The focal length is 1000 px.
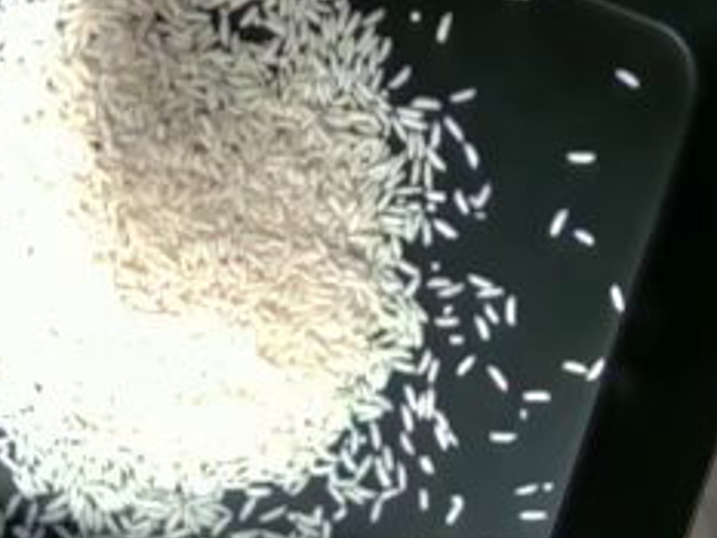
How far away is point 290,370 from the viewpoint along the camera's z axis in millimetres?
238

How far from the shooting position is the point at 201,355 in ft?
0.77

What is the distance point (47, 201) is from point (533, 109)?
0.12m

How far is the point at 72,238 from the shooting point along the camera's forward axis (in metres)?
0.23

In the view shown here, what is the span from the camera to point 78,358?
22.8 centimetres

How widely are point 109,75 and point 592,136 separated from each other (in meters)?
0.12

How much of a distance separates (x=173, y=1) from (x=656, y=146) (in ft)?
0.41

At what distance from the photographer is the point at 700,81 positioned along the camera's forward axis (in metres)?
0.25

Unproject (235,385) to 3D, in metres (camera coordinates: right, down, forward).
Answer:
(-0.029, 0.027, 0.236)

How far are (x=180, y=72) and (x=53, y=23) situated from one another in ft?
0.10

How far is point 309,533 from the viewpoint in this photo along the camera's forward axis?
0.24 metres

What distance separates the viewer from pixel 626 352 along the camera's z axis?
251 millimetres

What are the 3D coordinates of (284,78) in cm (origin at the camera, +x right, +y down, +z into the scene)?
(-1.7, -4.4, 23.0)

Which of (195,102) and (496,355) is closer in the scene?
(195,102)

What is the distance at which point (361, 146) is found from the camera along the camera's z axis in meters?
0.23

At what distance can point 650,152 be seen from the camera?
0.25 m

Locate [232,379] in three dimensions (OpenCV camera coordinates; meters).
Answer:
(-0.029, 0.025, 0.235)

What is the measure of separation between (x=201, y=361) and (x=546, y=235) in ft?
0.29
